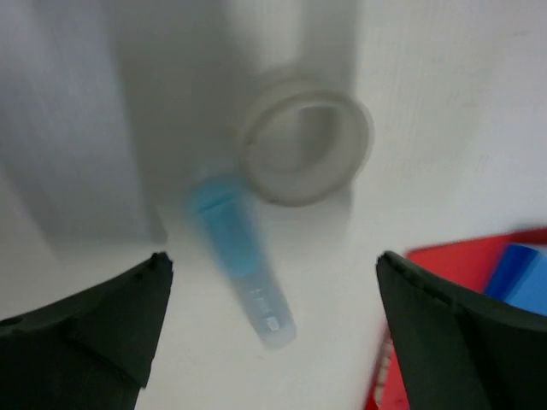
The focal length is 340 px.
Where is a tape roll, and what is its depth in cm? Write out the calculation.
Position in the image: (302, 190)
Opposite edges: (274, 202), (331, 89)
Apparent size = sqrt((331 - 274)^2 + (202 - 89)^2) = 127 px
Physical size: about 5.6 cm
Depth = focal length * physical size / apparent size = 340 * 5.6 / 127 = 15.0 cm
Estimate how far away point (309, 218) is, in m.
0.17
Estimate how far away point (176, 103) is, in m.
0.12
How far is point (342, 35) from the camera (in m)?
0.12
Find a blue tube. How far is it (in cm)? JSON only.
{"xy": [242, 260], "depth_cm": 17.1}
